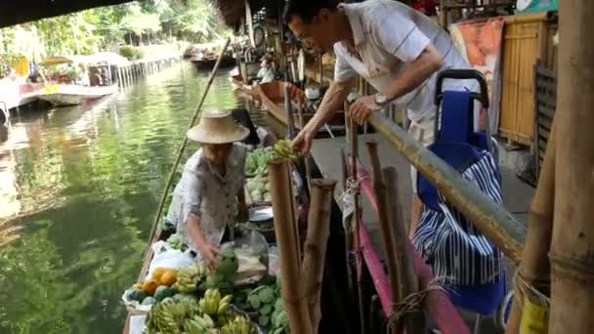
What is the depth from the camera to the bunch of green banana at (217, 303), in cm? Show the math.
Opposite edges: (200, 298), (227, 310)
True span across the line of sight ≈ 19.2 cm
Span in the image = √((227 - 200)² + (310 - 298)²) = 30 px
Focal length ≈ 550 px
Distance = focal length × true span / span in the image = 550 × 19.2 / 30 = 352.0 cm
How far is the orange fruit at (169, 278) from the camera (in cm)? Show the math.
Opposite edges: (160, 277), (176, 277)
True span across the line of sight ≈ 12.0 cm
Span in the image = 176 - 160 = 16 px
Distance = focal length × true span / span in the image = 550 × 12.0 / 16 = 412.5 cm
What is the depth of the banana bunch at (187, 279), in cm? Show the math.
Opposite edges: (176, 276), (205, 276)
True span across the line of sight ≈ 21.0 cm
Span in the image = 205 - 176 = 29 px
Distance = focal length × true span / span in the image = 550 × 21.0 / 29 = 398.3 cm
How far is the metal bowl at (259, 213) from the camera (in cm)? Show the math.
Opposite edges: (249, 213), (273, 213)
True span across the line of sight ≈ 23.6 cm
Span in the image = 273 - 249 = 24 px
Distance = focal length × true span / span in the image = 550 × 23.6 / 24 = 540.8 cm
